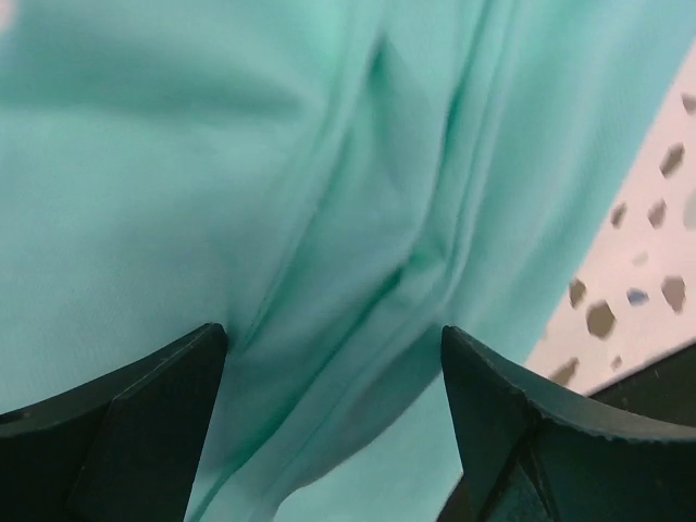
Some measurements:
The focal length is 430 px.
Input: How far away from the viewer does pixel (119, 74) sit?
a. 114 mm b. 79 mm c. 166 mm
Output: a
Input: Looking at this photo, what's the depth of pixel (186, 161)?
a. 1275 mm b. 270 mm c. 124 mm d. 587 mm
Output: c
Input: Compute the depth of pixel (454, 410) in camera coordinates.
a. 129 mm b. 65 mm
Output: a
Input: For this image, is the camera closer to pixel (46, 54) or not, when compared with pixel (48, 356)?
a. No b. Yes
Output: b
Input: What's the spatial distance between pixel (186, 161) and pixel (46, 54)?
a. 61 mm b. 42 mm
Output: b
